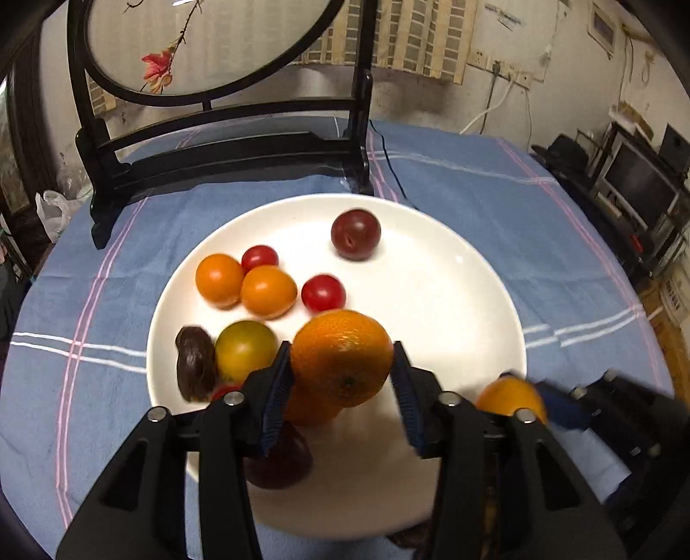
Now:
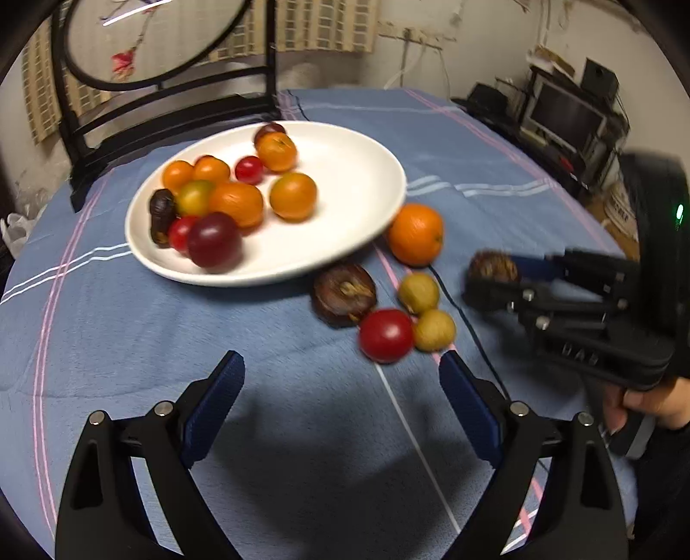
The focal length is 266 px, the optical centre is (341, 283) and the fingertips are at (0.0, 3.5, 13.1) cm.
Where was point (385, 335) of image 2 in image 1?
out of view
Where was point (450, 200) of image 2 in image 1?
[549, 361]
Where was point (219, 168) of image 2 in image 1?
[280, 287]
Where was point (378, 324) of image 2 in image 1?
out of view
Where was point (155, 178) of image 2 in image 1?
[191, 265]
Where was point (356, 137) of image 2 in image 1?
[465, 252]
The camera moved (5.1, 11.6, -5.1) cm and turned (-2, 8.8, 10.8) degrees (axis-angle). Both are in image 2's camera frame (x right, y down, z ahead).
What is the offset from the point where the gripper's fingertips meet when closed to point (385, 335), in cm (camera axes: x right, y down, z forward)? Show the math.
Match in image 1: out of view, so can't triangulate
Depth ≈ 13.5 cm
Right of the camera = (x - centre x) · depth / focal length = (385 - 341) · 13.5 / 266 = 2.2 cm
Down from the camera = (y - centre y) · depth / focal length = (335 - 283) · 13.5 / 266 = 2.6 cm
Offset = (right, down, depth) - fingertips = (2.2, 2.6, 13.5) - (0.0, 3.5, 13.1) = (2.2, -0.9, 0.4) cm
Would closing now pinch that exact spot? maybe
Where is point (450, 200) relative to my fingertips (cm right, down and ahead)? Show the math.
Match in image 1: (549, 361)
Lens distortion: too large to triangulate
Depth ≈ 25.1 cm
Right of the camera ≈ 11.4 cm
Down from the camera ≈ -8.7 cm
Offset = (right, down, depth) - fingertips = (11.4, -8.7, 25.1) - (0.0, 3.5, 13.1) = (11.4, -12.2, 12.0) cm
Would closing now pinch that exact spot? no
